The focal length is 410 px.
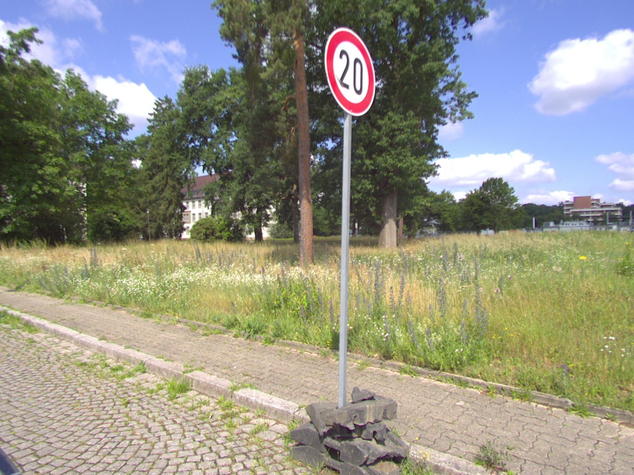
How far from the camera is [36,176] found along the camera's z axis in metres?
25.7

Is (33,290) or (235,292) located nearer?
(235,292)

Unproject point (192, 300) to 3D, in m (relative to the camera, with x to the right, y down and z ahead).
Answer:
(-2.37, 1.17, 7.84)

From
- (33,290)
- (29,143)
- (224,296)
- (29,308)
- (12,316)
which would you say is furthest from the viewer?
(29,143)

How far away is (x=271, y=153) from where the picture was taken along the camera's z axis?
17.0m

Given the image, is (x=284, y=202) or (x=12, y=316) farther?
(x=284, y=202)

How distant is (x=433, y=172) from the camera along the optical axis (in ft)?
101

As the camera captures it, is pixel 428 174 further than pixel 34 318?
Yes

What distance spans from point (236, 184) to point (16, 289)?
36.8 metres

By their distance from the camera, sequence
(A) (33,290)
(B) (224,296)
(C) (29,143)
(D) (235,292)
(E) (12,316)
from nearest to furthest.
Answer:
(D) (235,292) < (B) (224,296) < (E) (12,316) < (A) (33,290) < (C) (29,143)

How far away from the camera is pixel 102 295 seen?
8905 millimetres

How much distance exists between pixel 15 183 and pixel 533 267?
2844cm

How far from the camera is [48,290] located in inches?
416

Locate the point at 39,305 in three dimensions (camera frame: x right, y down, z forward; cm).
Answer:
(-658, 156, 964)

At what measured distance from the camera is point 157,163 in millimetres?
64968

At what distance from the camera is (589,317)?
5678mm

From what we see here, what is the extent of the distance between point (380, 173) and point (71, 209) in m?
22.2

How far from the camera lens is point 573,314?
18.9 ft

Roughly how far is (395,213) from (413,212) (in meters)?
4.27

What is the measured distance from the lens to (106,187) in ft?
136

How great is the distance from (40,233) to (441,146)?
30.9 meters

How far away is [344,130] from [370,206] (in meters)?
30.4

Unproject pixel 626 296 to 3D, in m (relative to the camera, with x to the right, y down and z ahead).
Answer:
(5.39, 0.99, 7.33)
